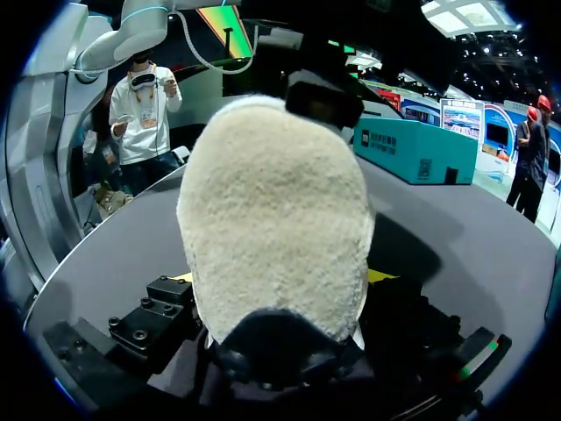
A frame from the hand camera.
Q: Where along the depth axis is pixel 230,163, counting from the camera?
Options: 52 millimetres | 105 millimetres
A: 52 millimetres
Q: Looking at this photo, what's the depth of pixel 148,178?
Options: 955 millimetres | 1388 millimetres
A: 955 millimetres
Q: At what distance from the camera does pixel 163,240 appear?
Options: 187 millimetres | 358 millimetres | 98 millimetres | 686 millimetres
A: 187 millimetres
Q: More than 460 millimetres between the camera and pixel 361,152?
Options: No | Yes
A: Yes
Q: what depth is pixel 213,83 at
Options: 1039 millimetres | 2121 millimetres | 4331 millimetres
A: 2121 millimetres
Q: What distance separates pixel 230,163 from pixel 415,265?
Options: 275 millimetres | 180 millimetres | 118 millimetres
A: 180 millimetres
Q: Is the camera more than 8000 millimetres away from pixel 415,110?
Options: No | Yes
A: No
